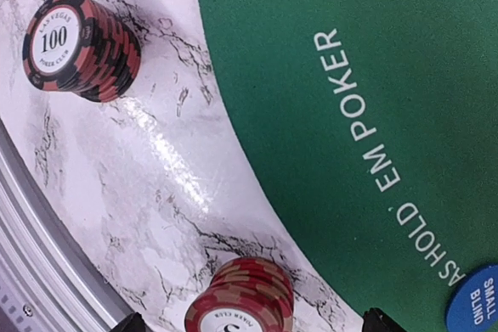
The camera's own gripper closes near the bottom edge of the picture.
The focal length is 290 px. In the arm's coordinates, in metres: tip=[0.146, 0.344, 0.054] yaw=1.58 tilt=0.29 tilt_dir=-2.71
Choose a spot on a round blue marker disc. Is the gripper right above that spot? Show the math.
Round blue marker disc: at (477, 306)
Where the gripper would land: (258, 314)
Gap right in the image ≈ 0.119 m
Gap up in the image ≈ -0.022 m (measured parallel to the ground, though from here the point appears above the landing spot)
Image right, in the arm's axes = (cos(yaw), sin(yaw)) = (cos(1.58), sin(1.58)) = (-0.009, 1.000)
Image up, in the arm's axes = (-sin(yaw), cos(yaw)) = (-1.000, -0.009)
Move = gap right × image right + gap up × image up = 0.119 × (-0.009, 1.000) + (-0.022) × (-1.000, -0.009) = (0.021, 0.119) m
Target = tip + move = (0.146, 0.344) + (0.021, 0.119) = (0.167, 0.463) m
Length of the move = √(0.021² + 0.119²) = 0.121 m
Lined up (within 0.02 m)? 0.121 ≥ 0.02, so no
